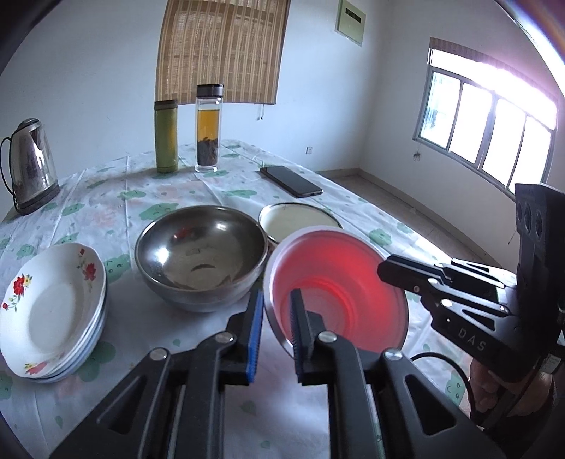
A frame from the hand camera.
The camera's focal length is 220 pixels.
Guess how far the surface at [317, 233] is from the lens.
Roughly 15.7 centimeters
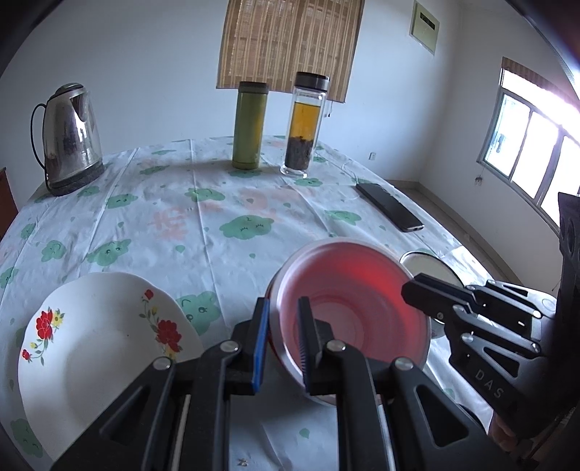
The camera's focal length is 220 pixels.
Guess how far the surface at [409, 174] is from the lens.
Roughly 268.9 centimeters
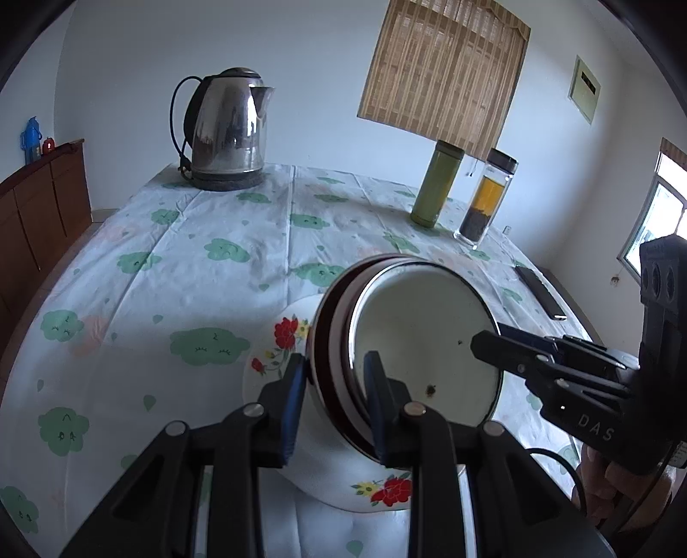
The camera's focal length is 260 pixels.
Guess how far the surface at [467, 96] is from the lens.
Roughly 134.8 centimeters
